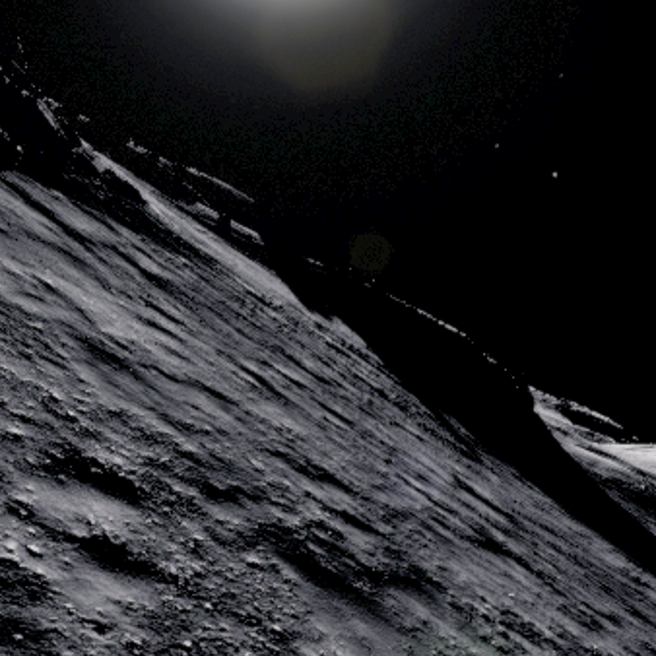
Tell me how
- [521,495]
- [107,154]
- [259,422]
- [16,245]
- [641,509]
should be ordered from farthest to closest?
[641,509], [107,154], [521,495], [16,245], [259,422]

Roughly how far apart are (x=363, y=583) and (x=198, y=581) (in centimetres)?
232

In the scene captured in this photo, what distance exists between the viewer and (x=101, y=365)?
8029 millimetres

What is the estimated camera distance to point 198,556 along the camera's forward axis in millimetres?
5385

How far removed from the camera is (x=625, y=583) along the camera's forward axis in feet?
52.1

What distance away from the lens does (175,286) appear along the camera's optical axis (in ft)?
49.4

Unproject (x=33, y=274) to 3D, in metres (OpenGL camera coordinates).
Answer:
(-4.30, 0.76, -9.77)

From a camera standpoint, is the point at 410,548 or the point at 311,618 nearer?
the point at 311,618

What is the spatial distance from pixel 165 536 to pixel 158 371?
13.1 ft

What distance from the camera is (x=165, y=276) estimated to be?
15319 mm

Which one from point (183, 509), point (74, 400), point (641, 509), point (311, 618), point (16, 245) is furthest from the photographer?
point (641, 509)

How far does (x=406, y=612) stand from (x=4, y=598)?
13.9 ft

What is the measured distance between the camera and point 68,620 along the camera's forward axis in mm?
3937

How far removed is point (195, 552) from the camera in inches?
213

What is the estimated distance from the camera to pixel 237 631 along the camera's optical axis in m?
4.74

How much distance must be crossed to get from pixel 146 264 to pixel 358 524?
9286mm

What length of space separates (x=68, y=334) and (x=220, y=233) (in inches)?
1205

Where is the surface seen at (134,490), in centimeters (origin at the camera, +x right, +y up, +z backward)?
(-171, -148, -578)

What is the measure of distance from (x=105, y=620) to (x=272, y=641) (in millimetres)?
1380

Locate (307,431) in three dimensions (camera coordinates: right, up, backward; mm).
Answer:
(-300, -1823, -10757)

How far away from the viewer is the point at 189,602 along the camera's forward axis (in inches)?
186

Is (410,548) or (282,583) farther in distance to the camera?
(410,548)

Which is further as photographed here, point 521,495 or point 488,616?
point 521,495
